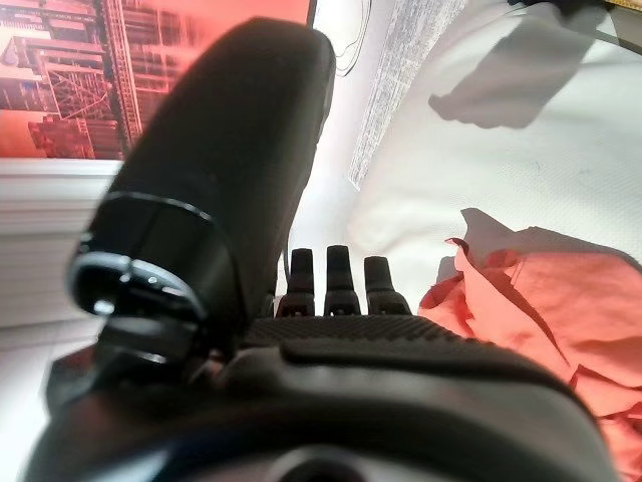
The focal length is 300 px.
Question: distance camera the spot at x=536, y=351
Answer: Roughly 24.8 centimeters.

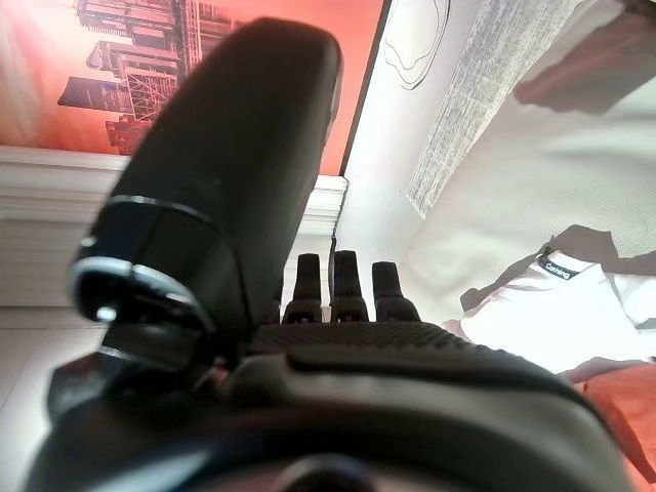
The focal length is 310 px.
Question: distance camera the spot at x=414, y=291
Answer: Roughly 64.8 centimeters.

